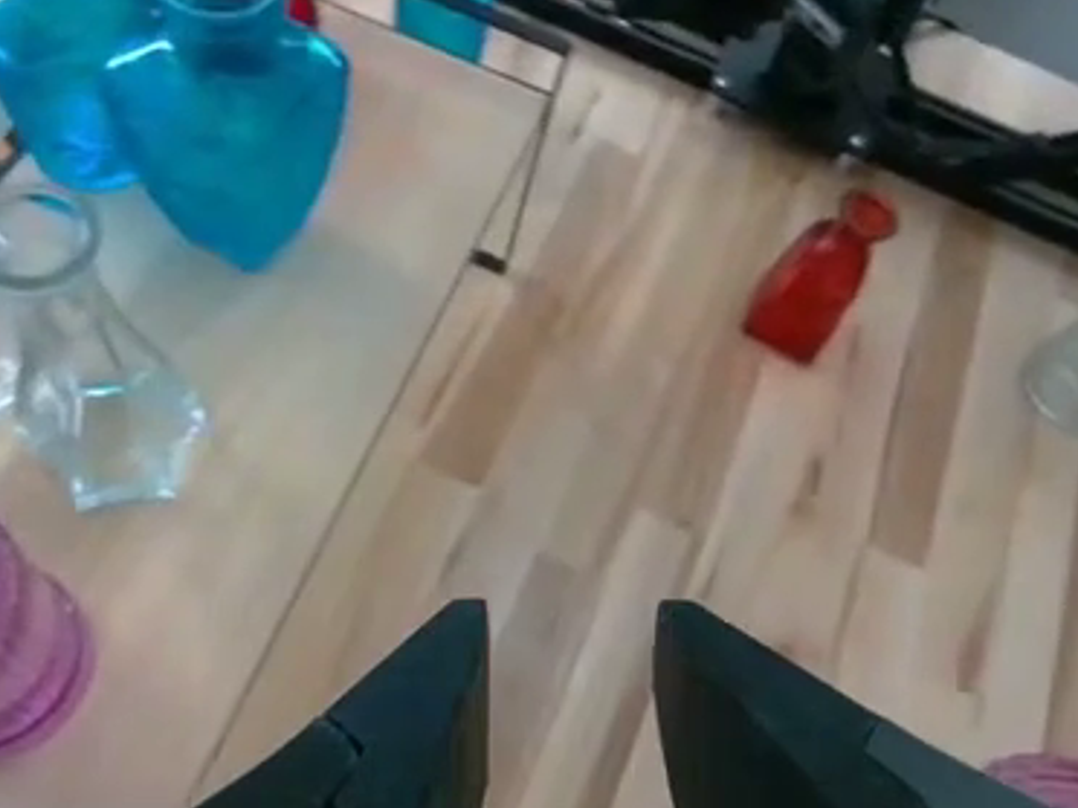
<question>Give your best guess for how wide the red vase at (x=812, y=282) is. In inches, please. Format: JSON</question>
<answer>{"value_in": 1.9}</answer>
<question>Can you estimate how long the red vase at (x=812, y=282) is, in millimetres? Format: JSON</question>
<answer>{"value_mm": 112}</answer>
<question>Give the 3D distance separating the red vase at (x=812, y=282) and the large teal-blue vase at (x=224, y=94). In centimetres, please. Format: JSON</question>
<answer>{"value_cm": 37.7}</answer>
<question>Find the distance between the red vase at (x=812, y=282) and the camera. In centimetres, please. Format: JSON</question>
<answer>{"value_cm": 57.1}</answer>
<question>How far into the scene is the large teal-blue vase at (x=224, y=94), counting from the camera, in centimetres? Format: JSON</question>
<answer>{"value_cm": 32.9}</answer>
